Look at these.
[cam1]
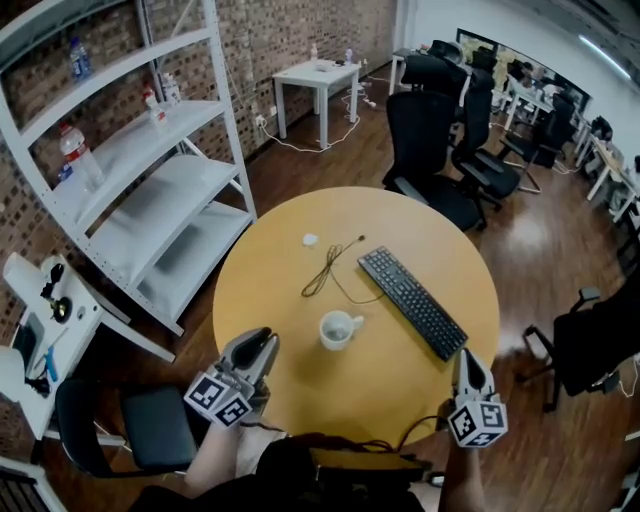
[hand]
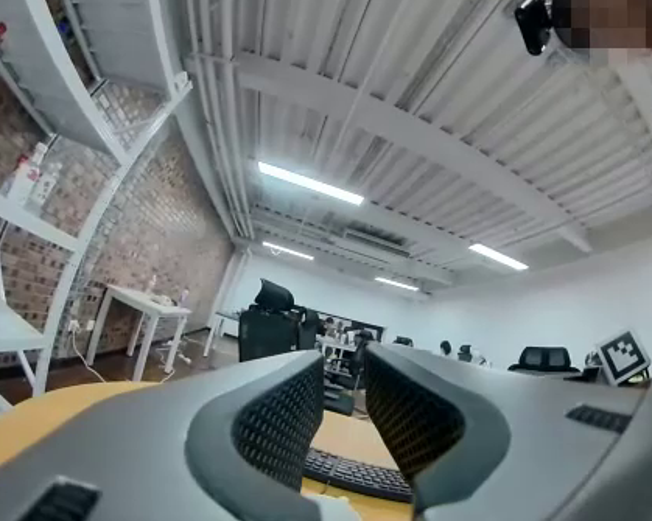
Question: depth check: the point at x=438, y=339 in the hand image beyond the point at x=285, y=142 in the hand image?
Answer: Yes

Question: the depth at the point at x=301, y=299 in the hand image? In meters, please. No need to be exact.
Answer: 4.7 metres

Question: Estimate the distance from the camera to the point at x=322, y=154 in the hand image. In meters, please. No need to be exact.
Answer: 2.7 metres

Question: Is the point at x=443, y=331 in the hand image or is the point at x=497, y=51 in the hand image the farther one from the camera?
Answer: The point at x=443, y=331 in the hand image

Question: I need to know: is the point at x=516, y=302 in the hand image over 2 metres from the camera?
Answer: Yes

